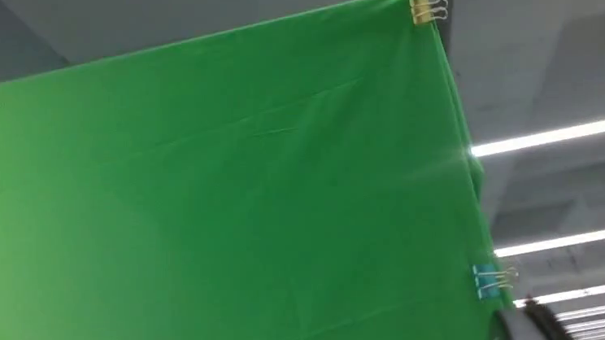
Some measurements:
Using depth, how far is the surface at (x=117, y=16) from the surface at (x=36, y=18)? 11.7 in
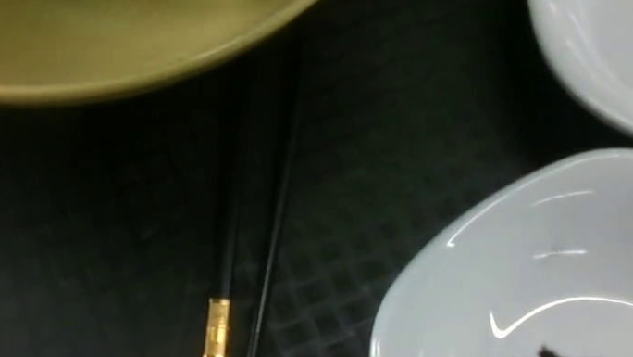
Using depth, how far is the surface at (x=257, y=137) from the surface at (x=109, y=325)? 3.3 in
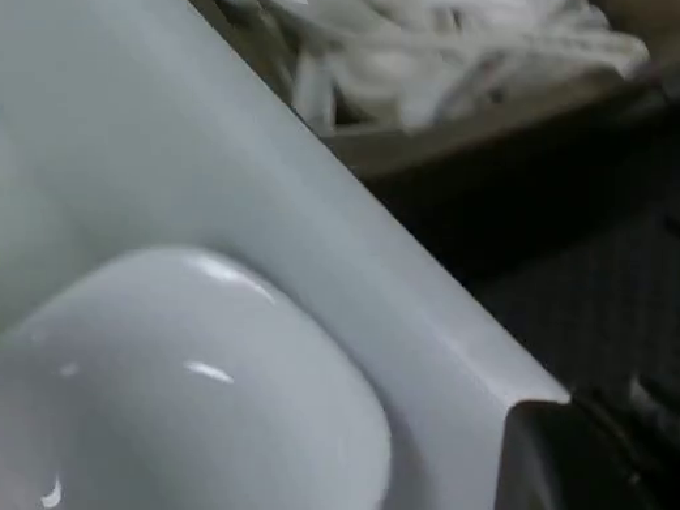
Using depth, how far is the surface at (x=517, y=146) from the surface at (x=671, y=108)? 3.4 in
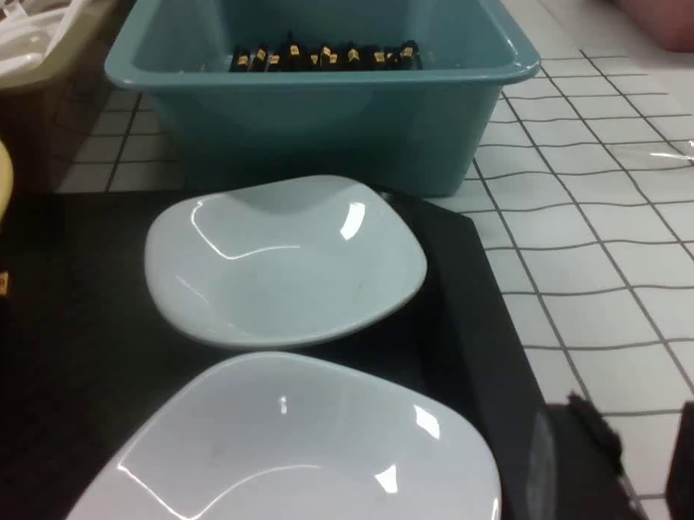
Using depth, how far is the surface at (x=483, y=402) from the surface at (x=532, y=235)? 6.6 in
